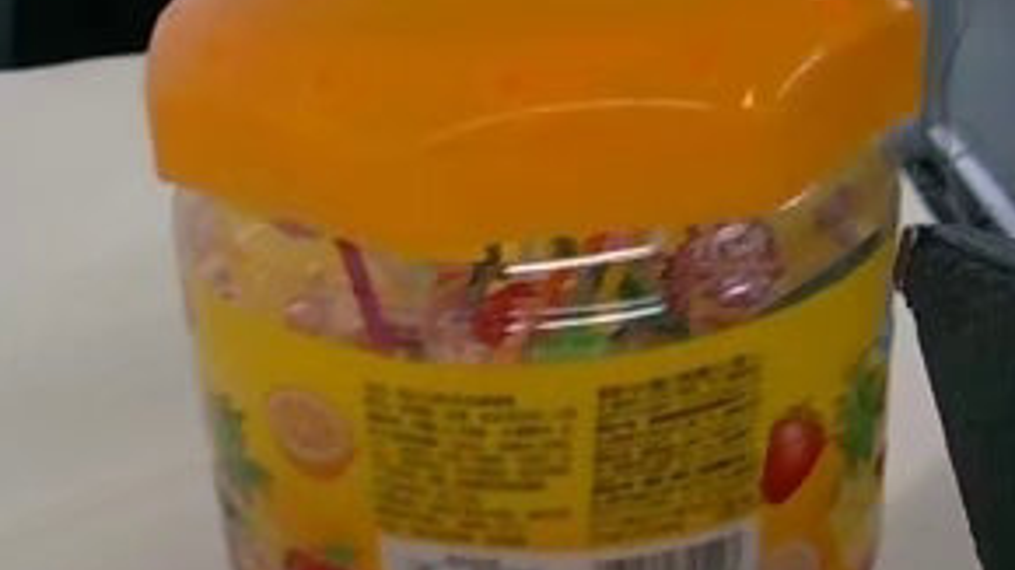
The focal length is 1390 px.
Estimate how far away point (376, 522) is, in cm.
21.3
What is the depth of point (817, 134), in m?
0.19
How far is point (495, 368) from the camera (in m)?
0.20
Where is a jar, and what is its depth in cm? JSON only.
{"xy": [519, 131], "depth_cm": 18.4}
